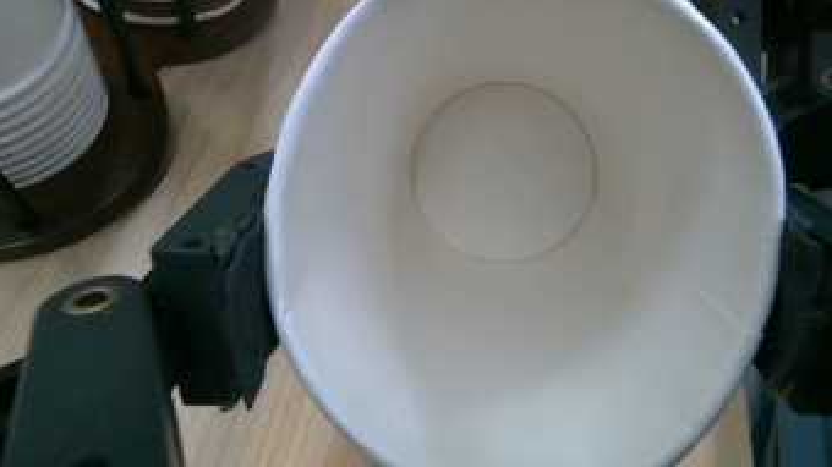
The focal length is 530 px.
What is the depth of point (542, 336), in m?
0.096
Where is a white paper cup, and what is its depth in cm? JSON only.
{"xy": [524, 199], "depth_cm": 12.7}
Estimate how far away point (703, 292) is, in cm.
8.0
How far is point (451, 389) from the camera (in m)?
0.086
